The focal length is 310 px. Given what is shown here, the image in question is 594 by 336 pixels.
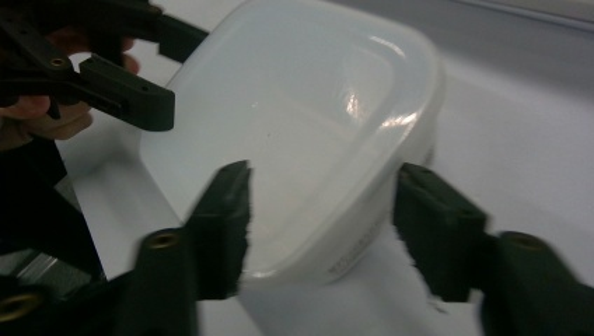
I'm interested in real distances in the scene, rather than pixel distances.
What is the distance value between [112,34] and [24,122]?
0.083 metres

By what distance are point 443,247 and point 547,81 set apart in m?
0.150

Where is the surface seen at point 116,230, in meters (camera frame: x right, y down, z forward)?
(-0.128, 0.045, 0.216)

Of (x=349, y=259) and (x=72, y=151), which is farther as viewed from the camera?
(x=72, y=151)

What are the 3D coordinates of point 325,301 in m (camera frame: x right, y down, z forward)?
(0.014, 0.066, 0.150)

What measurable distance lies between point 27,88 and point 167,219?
0.341ft

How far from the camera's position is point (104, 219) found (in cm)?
22.5

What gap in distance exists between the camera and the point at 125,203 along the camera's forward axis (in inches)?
8.90

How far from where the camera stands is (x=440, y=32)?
0.668 ft

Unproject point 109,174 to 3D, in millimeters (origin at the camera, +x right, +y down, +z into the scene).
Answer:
(-152, 5, 247)

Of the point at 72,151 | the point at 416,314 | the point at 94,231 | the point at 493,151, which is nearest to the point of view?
the point at 416,314

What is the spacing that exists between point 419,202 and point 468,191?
0.087m

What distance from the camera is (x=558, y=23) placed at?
17.4cm

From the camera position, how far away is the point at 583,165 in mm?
139

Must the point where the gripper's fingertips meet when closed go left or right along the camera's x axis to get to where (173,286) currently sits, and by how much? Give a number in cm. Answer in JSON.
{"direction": "left", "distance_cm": 3.0}

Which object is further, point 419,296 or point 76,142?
point 76,142

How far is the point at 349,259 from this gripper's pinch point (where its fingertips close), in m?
0.056

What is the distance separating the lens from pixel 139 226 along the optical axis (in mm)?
212

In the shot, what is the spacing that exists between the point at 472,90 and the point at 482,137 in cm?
3.3

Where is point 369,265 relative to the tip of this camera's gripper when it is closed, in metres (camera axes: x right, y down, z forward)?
(0.027, 0.042, 0.039)

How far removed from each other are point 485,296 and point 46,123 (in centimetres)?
25.3

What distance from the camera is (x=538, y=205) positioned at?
13.8 centimetres

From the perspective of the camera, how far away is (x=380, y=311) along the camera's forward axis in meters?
0.140

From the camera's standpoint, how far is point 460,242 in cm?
7.0

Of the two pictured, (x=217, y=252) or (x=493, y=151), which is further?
(x=493, y=151)

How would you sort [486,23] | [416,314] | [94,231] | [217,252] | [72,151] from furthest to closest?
[72,151], [94,231], [486,23], [416,314], [217,252]

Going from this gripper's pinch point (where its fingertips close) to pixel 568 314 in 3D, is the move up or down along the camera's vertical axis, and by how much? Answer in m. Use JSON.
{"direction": "down", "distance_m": 0.017}
